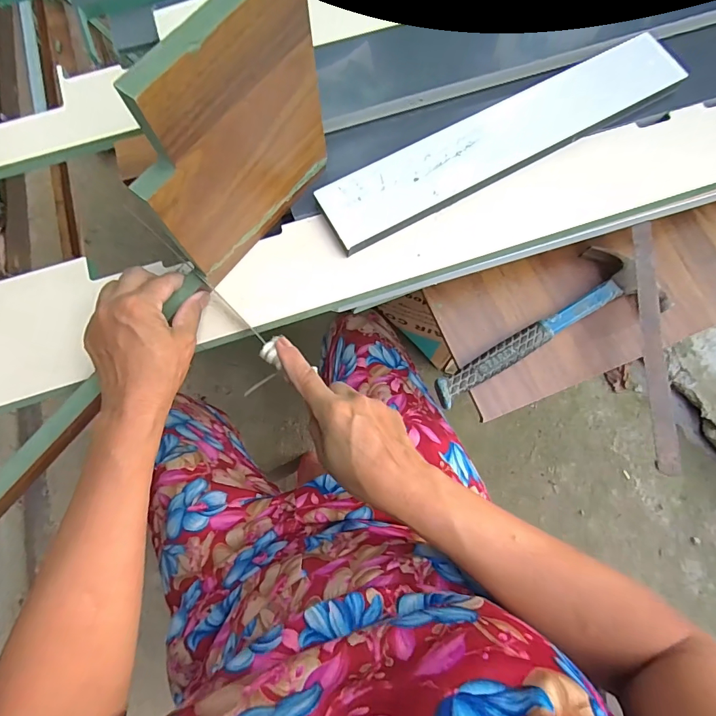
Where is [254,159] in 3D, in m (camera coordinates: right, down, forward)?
(-0.081, -0.155, 0.326)

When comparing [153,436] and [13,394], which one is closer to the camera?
[153,436]

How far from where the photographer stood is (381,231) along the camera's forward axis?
1.274 ft

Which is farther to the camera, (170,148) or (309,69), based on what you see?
(309,69)

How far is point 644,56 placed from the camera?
0.423 m

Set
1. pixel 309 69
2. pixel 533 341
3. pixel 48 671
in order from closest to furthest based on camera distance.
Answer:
pixel 48 671 < pixel 309 69 < pixel 533 341

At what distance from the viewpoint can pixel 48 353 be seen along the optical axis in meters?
0.375

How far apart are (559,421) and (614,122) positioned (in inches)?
29.47

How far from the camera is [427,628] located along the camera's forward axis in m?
0.250

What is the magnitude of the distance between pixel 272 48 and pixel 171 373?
0.239 meters

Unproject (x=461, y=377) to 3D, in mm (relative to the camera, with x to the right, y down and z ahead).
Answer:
(109, 20, 440)

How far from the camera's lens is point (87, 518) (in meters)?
0.287

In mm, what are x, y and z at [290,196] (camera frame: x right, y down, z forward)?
(-64, -154, 398)

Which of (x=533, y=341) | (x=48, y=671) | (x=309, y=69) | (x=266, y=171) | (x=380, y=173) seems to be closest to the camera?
(x=48, y=671)

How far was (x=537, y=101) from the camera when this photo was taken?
412 millimetres

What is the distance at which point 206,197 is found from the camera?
1.016 ft

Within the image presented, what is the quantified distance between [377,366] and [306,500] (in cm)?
18.1

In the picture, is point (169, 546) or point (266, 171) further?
point (169, 546)

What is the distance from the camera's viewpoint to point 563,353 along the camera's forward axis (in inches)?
18.27

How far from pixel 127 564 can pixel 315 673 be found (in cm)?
15.0

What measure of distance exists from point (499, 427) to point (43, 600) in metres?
0.899

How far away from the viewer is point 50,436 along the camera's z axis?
0.339 meters

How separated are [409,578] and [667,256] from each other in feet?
1.520
